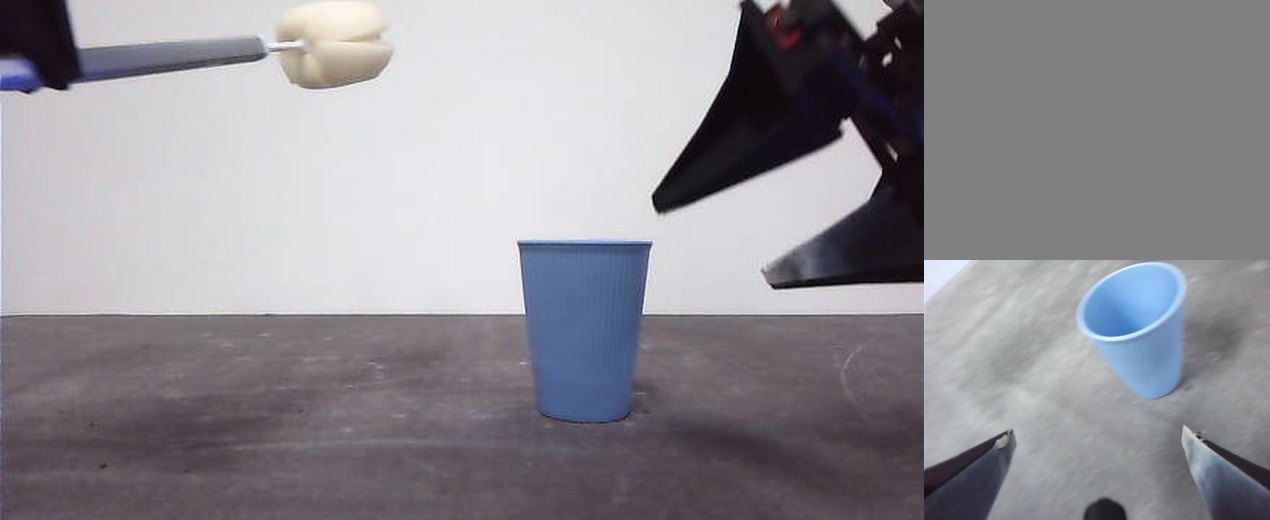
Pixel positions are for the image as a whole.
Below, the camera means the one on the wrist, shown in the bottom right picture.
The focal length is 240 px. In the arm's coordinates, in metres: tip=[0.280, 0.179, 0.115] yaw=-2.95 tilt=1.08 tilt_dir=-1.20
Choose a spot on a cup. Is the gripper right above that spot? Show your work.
Cup: pixel (1140, 331)
Going straight down, the gripper lands at: (1139, 492)
Gap right in the picture ≈ 0.030 m
Gap up in the picture ≈ 0.071 m
Picture right, in the arm's axes = (cos(yaw), sin(yaw)) = (cos(-2.95), sin(-2.95)) = (-0.982, -0.190)
Picture up, in the arm's axes = (-sin(yaw), cos(yaw)) = (0.190, -0.982)
Move = gap right · picture right + gap up · picture up = 0.030 · (-0.982, -0.190) + 0.071 · (0.190, -0.982) = (-0.016, -0.075) m
Target = tip + move = (0.280, 0.179) + (-0.016, -0.075) = (0.264, 0.104) m
Distance to move = √((-0.016)² + (-0.075)²) = 0.077 m
Lined up (within 0.02 m)? 0.077 ≥ 0.02, so no
